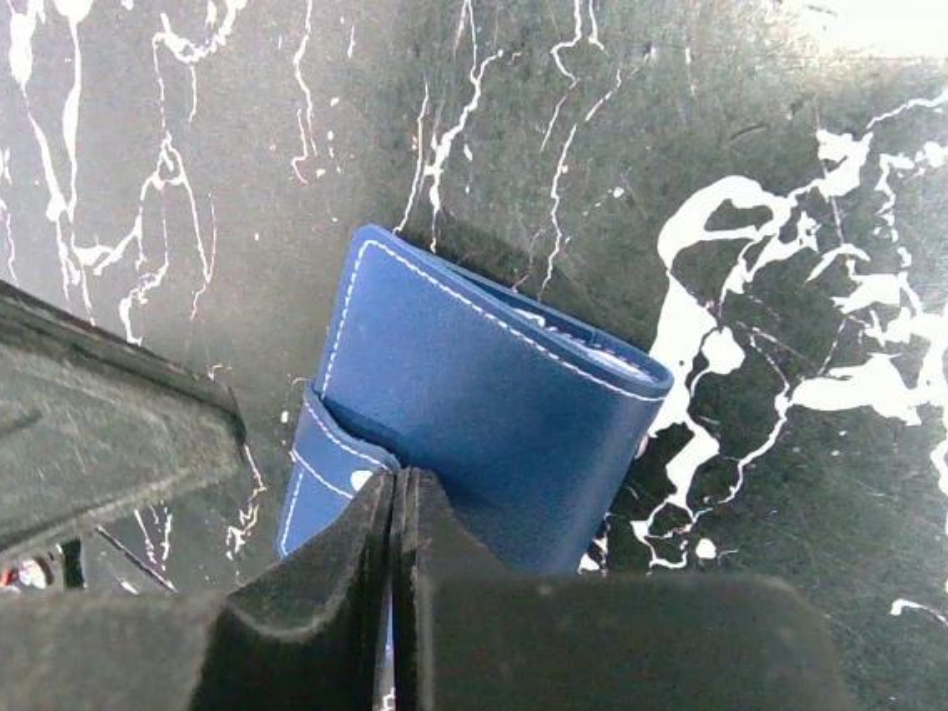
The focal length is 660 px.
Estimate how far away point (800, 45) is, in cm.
10.1
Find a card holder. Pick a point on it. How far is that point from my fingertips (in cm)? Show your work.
Where the fingertips would meet: at (397, 481), depth ≈ 14.9 cm
Card holder: at (453, 376), depth ≈ 13.5 cm
Forward = object depth - fingertip depth = 13.5 - 14.9 = -1.4 cm
Right of the fingertips ≈ 1.2 cm
Down from the fingertips ≈ -2.3 cm
Straight-line distance = sqrt(forward^2 + right^2 + down^2) = sqrt((-1.4)^2 + 1.2^2 + (-2.3)^2) = 2.9 cm
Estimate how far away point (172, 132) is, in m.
0.181
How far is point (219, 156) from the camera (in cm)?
17.5
